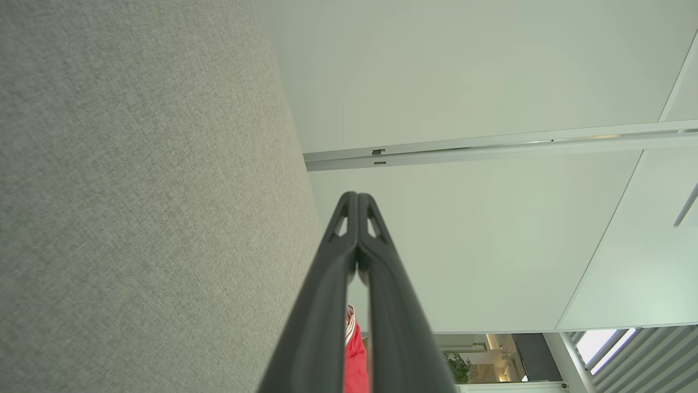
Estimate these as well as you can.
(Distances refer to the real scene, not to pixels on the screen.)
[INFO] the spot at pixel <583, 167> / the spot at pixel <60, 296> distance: 947 mm
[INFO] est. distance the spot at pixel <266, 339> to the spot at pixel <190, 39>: 275 mm
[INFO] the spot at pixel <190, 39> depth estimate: 189 mm
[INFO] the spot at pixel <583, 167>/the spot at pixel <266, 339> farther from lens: The spot at pixel <583, 167>
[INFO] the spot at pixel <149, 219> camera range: 156 mm
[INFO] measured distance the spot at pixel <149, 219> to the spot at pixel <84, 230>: 35 mm
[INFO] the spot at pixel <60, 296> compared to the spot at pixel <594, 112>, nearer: The spot at pixel <60, 296>
